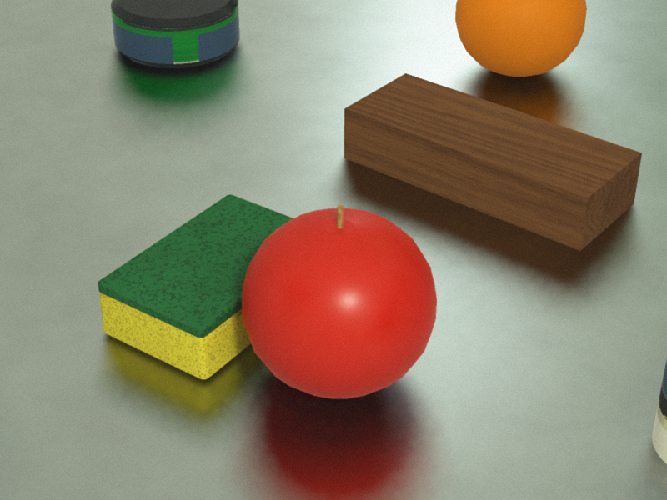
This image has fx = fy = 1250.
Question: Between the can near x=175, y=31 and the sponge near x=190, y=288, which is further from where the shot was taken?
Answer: the can

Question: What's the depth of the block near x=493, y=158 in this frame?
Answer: 663 mm

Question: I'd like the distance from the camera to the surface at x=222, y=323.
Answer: 553 mm

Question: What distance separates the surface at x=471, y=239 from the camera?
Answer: 657 mm

